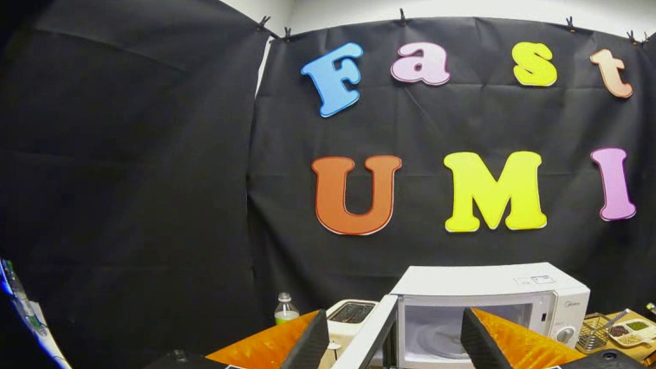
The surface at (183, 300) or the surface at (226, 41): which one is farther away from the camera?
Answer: surface at (226, 41)
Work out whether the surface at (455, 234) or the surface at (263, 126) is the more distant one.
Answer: surface at (263, 126)
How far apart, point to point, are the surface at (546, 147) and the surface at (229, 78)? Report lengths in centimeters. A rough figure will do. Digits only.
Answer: 114
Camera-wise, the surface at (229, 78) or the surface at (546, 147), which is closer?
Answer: surface at (546, 147)
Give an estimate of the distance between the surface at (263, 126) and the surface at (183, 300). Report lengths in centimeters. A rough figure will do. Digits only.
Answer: 74
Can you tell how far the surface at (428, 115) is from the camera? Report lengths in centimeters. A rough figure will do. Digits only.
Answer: 85
